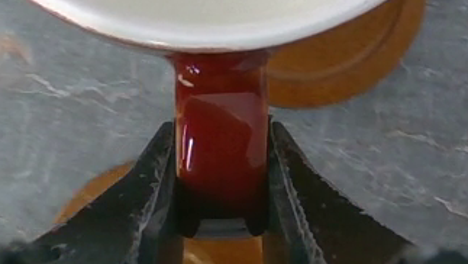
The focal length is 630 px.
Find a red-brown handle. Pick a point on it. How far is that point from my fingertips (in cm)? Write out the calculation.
Where the fingertips would meet: pixel (224, 133), depth: about 15.0 cm
Red-brown handle: pixel (219, 79), depth: about 11.9 cm
Forward = object depth - fingertip depth = 11.9 - 15.0 = -3.1 cm
Right of the fingertips: about -0.1 cm
Down from the fingertips: about -1.4 cm
Straight-line distance = sqrt(forward^2 + right^2 + down^2) = sqrt((-3.1)^2 + (-0.1)^2 + (-1.4)^2) = 3.4 cm
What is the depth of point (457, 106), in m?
0.270
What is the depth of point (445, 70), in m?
0.272
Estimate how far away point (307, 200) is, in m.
0.095
